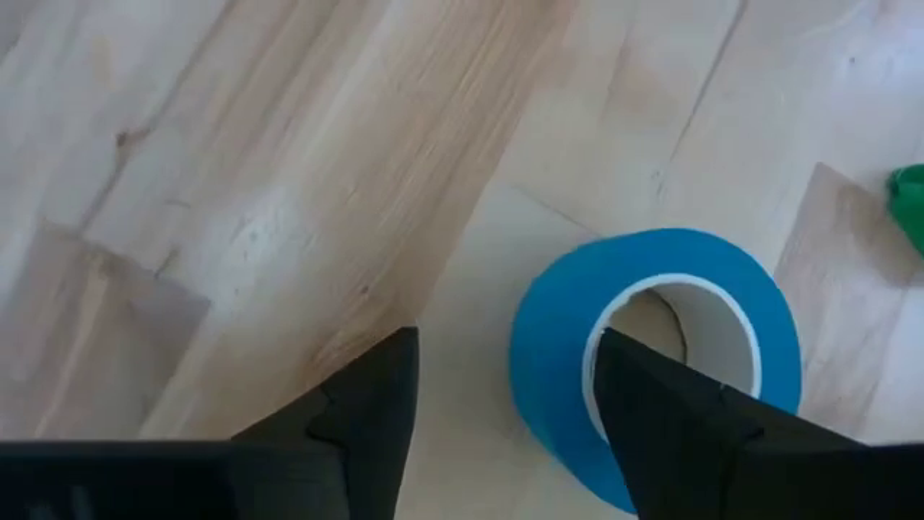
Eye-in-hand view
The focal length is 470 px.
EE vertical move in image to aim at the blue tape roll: Up.
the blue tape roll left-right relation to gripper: Right.
